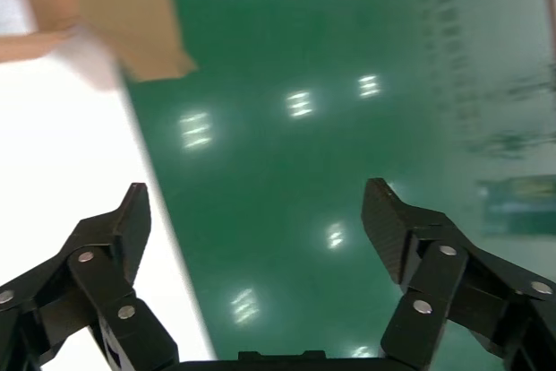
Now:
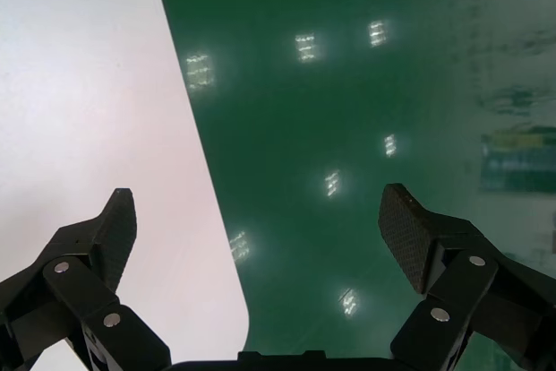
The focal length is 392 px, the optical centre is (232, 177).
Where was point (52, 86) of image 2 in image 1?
hidden
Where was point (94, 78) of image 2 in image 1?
hidden
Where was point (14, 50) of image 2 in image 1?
out of view
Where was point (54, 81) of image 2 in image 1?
hidden
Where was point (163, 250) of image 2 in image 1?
out of view
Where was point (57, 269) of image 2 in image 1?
on the gripper
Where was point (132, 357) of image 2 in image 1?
on the gripper
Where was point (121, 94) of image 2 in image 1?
hidden
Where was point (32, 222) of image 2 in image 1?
out of view
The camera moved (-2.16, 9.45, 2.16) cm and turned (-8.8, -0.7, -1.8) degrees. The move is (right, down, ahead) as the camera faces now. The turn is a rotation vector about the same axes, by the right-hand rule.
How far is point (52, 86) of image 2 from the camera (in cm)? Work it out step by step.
In image 1: hidden, so can't triangulate
Depth ≈ 26.9 cm
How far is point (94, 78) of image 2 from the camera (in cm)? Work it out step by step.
In image 1: hidden, so can't triangulate
Depth ≈ 29.1 cm
